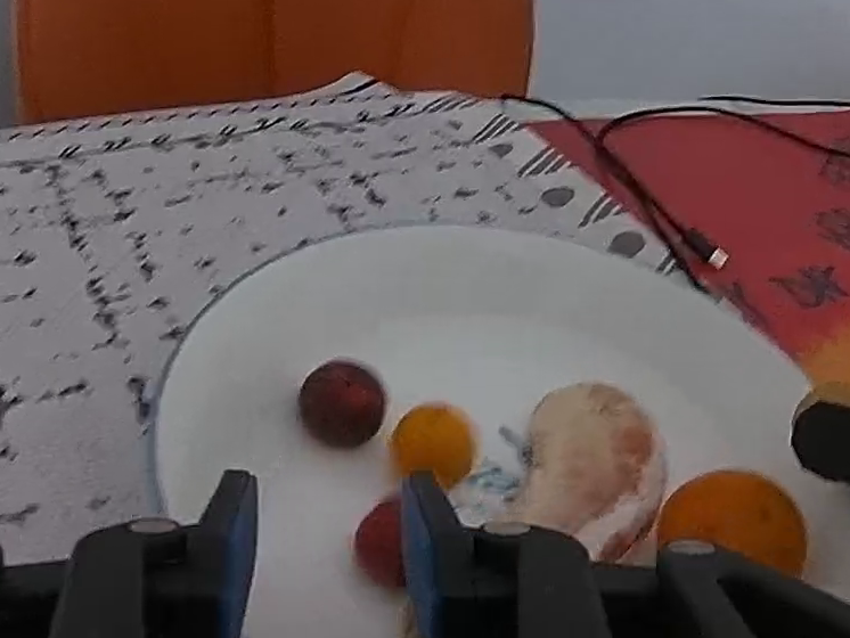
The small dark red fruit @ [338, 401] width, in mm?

25

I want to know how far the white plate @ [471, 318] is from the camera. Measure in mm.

285

